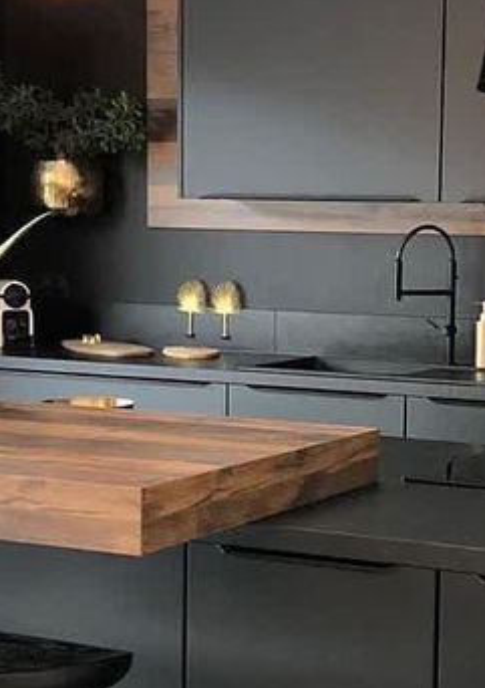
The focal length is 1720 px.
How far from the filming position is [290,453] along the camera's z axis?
116 inches

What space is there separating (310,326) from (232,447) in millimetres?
2913

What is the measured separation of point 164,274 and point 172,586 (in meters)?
3.21

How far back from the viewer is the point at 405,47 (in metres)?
5.25

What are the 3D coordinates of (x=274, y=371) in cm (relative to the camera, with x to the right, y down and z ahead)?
(10, 8, 528)

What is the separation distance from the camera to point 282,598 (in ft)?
9.45

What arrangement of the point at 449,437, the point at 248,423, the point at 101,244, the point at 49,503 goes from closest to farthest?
1. the point at 49,503
2. the point at 248,423
3. the point at 449,437
4. the point at 101,244

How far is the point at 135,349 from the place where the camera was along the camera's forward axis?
5791 millimetres

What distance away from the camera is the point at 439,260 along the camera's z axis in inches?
221

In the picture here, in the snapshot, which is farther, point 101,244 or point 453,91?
point 101,244

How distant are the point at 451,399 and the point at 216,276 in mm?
1337

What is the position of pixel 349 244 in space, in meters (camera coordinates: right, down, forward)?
(0.36, -0.33, 5.78)

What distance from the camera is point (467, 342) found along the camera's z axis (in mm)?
5581

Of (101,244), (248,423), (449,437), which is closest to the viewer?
(248,423)

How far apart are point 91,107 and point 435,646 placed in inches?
143

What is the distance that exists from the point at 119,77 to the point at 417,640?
3.75 m

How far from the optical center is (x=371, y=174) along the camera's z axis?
5346mm

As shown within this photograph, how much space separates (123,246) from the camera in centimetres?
621

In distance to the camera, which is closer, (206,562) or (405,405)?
(206,562)

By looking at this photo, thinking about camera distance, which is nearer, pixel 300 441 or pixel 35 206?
pixel 300 441

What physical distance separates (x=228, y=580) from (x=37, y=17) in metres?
3.78

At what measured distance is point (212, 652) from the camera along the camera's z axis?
2.96 m

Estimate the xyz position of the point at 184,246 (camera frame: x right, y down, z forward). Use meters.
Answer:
(-0.20, -0.34, 6.09)
